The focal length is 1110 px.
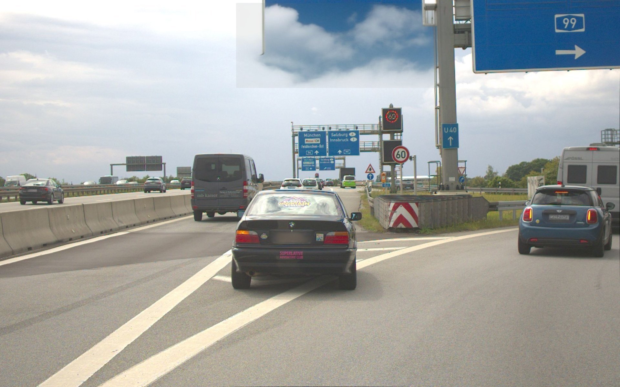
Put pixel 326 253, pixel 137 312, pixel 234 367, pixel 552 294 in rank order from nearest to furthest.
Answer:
pixel 234 367 → pixel 137 312 → pixel 326 253 → pixel 552 294

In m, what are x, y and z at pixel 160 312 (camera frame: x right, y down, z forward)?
(-1.67, 1.37, 12.49)

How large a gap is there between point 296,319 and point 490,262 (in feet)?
30.6

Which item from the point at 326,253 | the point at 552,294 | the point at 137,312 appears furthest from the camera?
the point at 552,294

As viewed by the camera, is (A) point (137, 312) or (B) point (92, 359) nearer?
(B) point (92, 359)

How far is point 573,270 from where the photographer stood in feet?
62.3

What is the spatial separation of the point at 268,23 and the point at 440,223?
12.1 m

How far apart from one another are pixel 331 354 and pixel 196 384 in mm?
1847

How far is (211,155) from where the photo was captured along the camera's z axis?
36.5 metres

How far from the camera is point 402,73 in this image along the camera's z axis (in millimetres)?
39306

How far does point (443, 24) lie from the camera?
4161 centimetres

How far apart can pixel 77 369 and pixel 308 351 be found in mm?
2058

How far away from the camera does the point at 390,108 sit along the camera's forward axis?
7807 centimetres

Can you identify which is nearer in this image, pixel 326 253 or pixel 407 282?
pixel 326 253

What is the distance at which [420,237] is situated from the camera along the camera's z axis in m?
27.7

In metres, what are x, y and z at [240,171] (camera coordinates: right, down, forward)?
(-2.22, -0.59, 36.51)

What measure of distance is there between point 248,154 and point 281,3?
244 inches

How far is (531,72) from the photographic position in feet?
129

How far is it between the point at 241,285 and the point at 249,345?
4792mm

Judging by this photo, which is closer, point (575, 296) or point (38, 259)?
point (575, 296)

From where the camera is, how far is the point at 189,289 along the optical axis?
1485 centimetres

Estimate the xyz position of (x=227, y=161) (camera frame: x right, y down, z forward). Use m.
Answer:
(-2.67, -0.93, 36.59)

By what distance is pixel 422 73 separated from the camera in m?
39.3
